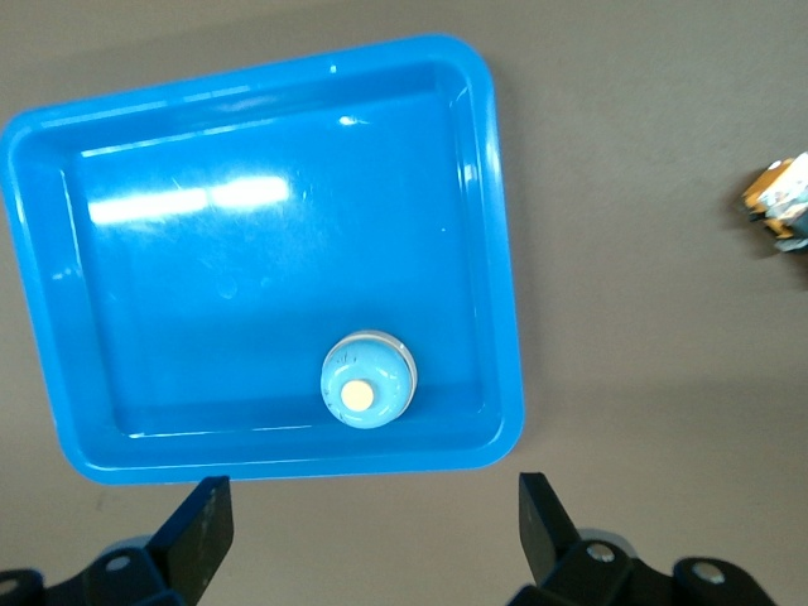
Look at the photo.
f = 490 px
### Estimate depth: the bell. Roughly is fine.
30cm

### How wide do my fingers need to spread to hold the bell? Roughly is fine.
6cm

